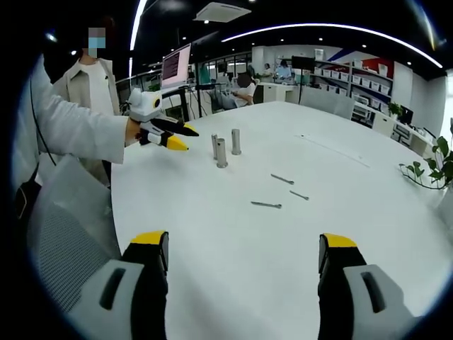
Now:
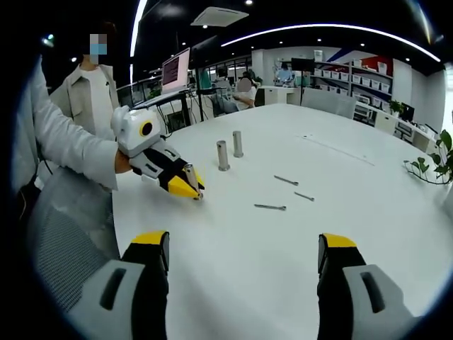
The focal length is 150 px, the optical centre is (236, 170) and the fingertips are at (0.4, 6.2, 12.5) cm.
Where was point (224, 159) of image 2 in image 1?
[223, 156]
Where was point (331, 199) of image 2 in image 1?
[326, 199]
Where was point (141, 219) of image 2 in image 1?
[141, 214]
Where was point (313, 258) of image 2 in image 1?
[313, 258]
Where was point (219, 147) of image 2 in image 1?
[217, 145]
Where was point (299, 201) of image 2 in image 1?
[294, 200]
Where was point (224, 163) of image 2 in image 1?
[222, 161]
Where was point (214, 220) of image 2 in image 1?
[211, 217]
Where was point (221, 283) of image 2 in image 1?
[217, 280]
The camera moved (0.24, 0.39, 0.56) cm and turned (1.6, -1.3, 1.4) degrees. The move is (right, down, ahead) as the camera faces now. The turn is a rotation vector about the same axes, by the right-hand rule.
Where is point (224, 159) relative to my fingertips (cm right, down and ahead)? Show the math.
Same point in image 1: (223, 156)
Lens distortion: small
With the camera's turn undone = (223, 156) rotated by (-1.6, 1.3, -1.4) degrees = (226, 161)
Parallax in x = 226 - 224 = 2 px, too small to triangulate
Depth by eye ≈ 32.1 cm
Right of the camera = (x - centre x) * depth / focal length = (224 - 236) * 32.1 / 150 = -2.6 cm
Down from the camera = (y - centre y) * depth / focal length = (159 - 170) * 32.1 / 150 = -2.4 cm
From the fingertips = (right, down, depth) - fingertips = (-2.6, -2.4, 32.1) - (0.4, 6.2, 12.5) = (-3.0, -8.6, 19.6) cm
Would closing now pinch that exact spot? no
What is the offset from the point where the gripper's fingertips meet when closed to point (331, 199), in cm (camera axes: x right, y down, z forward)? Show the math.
Same point in image 1: (326, 199)
Lens distortion: too large to triangulate
Depth by eye ≈ 22.8 cm
Right of the camera ≈ 17.2 cm
Down from the camera ≈ 5.3 cm
From the fingertips = (right, down, depth) - fingertips = (17.2, 5.3, 22.8) - (0.4, 6.2, 12.5) = (16.8, -0.9, 10.3) cm
Would closing now pinch that exact spot? no
